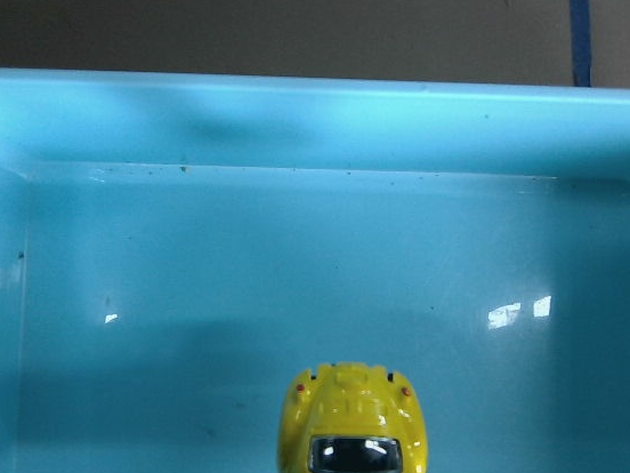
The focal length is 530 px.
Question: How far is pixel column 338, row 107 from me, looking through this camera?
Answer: 17.5 cm

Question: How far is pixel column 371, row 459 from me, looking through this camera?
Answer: 14.9 cm

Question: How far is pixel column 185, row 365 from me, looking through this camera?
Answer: 25.5 cm

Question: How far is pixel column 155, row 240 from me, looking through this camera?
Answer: 25.6 cm

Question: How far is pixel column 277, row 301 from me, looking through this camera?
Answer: 25.8 cm

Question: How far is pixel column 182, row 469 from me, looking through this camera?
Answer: 25.2 cm

